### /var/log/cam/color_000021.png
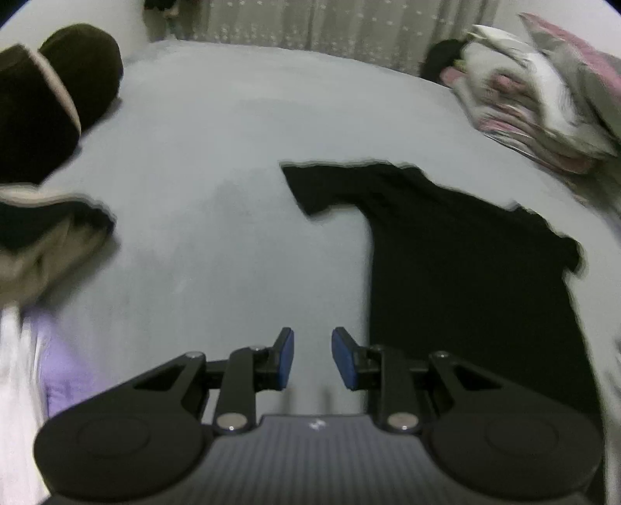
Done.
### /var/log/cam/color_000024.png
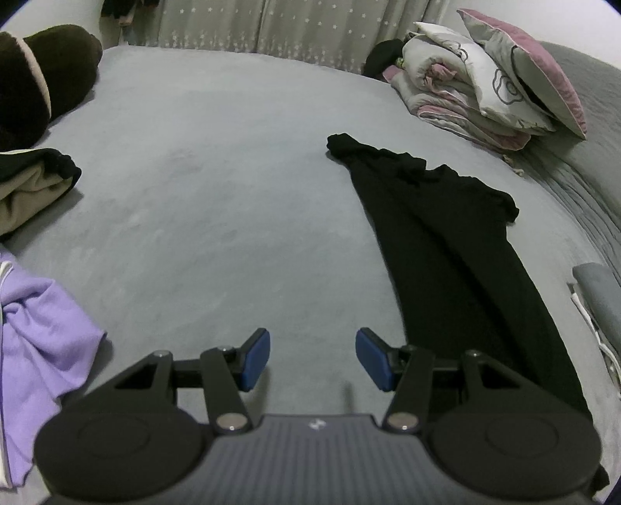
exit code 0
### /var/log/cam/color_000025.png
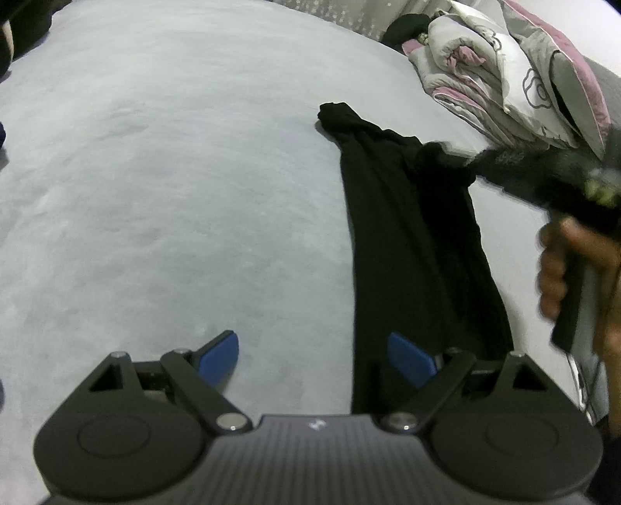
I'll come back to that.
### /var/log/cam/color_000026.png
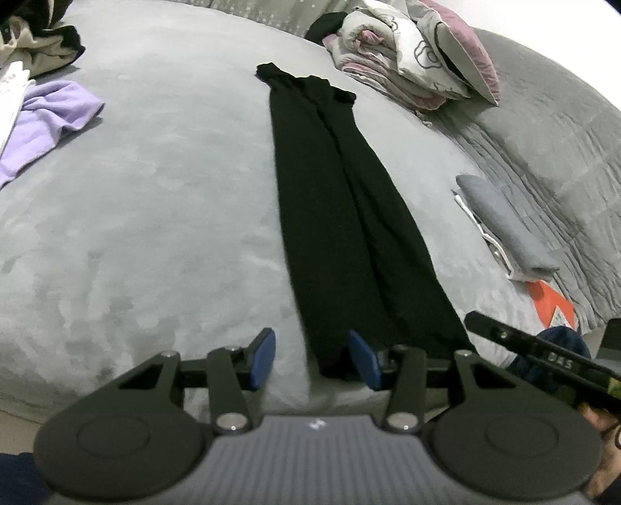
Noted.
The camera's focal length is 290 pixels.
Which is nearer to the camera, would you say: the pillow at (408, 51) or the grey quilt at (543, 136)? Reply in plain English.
In the depth comparison of the pillow at (408, 51) and the grey quilt at (543, 136), the closer one is the grey quilt.

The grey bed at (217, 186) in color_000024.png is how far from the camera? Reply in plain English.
The camera is separated from the grey bed at (217, 186) in color_000024.png by 29.9 centimetres.

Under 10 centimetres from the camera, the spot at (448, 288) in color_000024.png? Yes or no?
No

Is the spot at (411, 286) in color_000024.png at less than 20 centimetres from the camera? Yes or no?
No

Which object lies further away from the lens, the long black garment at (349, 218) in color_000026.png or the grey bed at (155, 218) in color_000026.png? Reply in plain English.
As for the long black garment at (349, 218) in color_000026.png and the grey bed at (155, 218) in color_000026.png, the farther away is the long black garment.

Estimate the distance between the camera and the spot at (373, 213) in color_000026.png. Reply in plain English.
Along the camera's viewing axis, the spot at (373, 213) in color_000026.png is 29.4 centimetres out.

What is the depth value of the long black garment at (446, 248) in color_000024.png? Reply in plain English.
The picture puts the long black garment at (446, 248) in color_000024.png at a depth of 32.1 centimetres.

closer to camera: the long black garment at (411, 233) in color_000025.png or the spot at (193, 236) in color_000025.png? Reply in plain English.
Out of the long black garment at (411, 233) in color_000025.png and the spot at (193, 236) in color_000025.png, closest to the camera is the spot at (193, 236) in color_000025.png.

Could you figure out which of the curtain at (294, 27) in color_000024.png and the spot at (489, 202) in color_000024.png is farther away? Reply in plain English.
Seen from the camera, of the curtain at (294, 27) in color_000024.png and the spot at (489, 202) in color_000024.png the further one is the curtain at (294, 27) in color_000024.png.

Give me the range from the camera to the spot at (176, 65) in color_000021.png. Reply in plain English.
The spot at (176, 65) in color_000021.png lies at roughly 70.1 centimetres from the camera.

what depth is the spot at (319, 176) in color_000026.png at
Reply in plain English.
Seen from the camera, the spot at (319, 176) in color_000026.png lies at a depth of 27.8 centimetres.

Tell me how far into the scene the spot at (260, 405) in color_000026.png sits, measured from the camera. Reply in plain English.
Looking through the camera, the spot at (260, 405) in color_000026.png is about 14.2 centimetres away.

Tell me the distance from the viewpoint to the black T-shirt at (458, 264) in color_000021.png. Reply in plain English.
The distance between the camera and the black T-shirt at (458, 264) in color_000021.png comes out to 30.8 centimetres.

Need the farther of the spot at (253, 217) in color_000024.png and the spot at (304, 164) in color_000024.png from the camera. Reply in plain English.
Between the spot at (253, 217) in color_000024.png and the spot at (304, 164) in color_000024.png, the more distant from the lens is the spot at (304, 164) in color_000024.png.

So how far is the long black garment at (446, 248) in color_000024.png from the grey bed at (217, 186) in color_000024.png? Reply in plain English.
Straight-line distance, the long black garment at (446, 248) in color_000024.png to the grey bed at (217, 186) in color_000024.png: 27.3 centimetres.

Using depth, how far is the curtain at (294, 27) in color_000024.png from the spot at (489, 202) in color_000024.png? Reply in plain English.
The spot at (489, 202) in color_000024.png lies at a distance from the curtain at (294, 27) in color_000024.png of about 213.2 centimetres.

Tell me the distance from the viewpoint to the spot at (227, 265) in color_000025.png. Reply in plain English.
The spot at (227, 265) in color_000025.png sits 17.8 centimetres from the camera.

